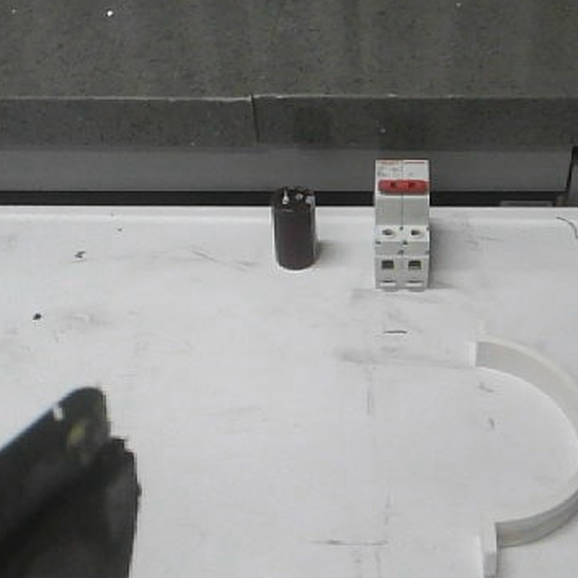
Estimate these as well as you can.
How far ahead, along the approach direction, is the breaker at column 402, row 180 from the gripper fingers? 38.9 cm
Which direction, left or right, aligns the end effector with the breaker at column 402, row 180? right
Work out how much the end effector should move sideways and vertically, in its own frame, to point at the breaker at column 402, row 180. right 3.3 cm, down 8.5 cm
